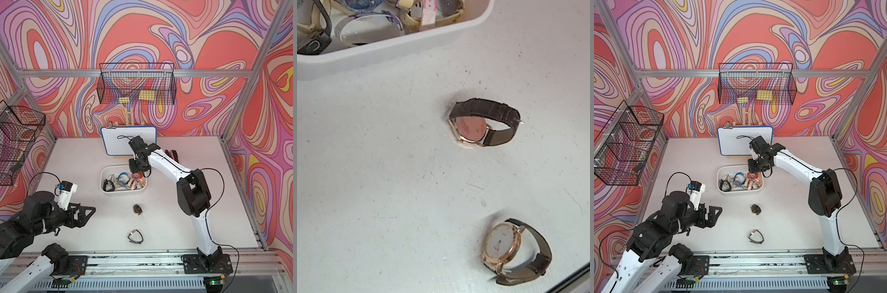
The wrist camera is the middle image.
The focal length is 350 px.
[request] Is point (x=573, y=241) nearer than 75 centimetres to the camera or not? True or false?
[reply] True
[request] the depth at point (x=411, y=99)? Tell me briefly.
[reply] Approximately 36.2 centimetres.
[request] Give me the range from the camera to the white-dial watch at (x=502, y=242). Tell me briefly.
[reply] 34.0 centimetres or so.
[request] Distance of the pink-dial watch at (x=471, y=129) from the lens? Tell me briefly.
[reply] Estimated at 36.9 centimetres.
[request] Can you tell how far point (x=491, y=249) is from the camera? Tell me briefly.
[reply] 34.5 centimetres from the camera.
